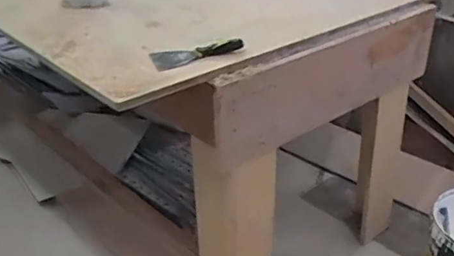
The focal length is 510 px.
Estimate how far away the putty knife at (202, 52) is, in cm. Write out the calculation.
Edges: (152, 62), (243, 46)
Physical size across the view ≈ 19.9 cm
Size in the image = sqrt((243 - 152)^2 + (62 - 46)^2) = 92 px
Distance from the camera = focal length * physical size / size in the image = 510 * 19.9 / 92 = 110.3 cm
